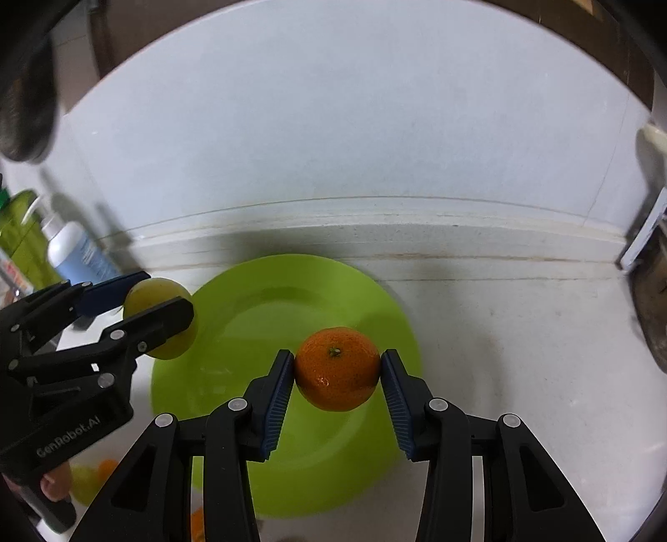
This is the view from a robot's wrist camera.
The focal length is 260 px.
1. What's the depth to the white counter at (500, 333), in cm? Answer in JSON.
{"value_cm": 19.4}
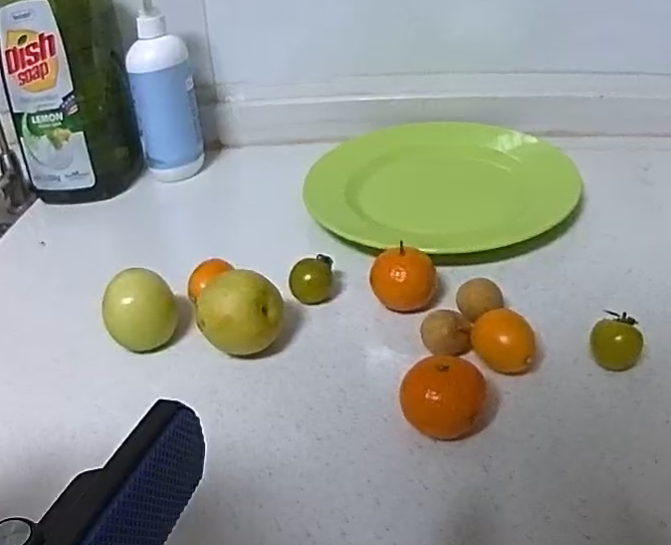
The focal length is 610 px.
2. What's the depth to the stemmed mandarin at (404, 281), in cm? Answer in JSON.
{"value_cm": 36.3}
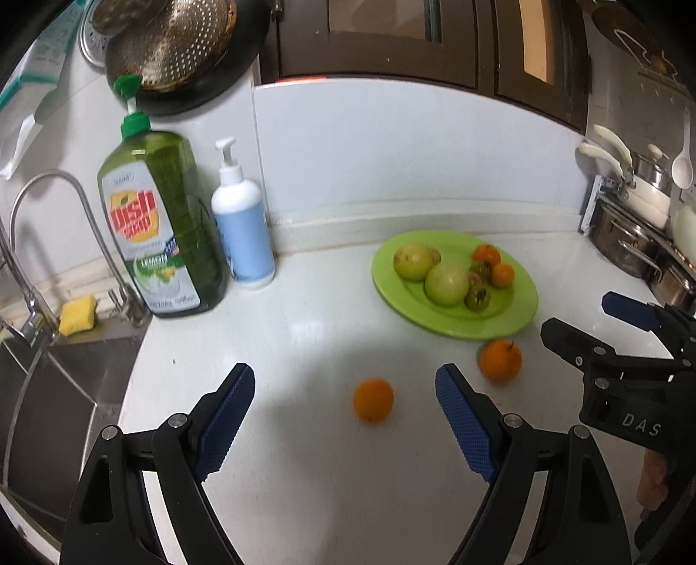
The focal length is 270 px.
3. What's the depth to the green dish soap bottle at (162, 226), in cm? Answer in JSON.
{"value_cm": 21.5}
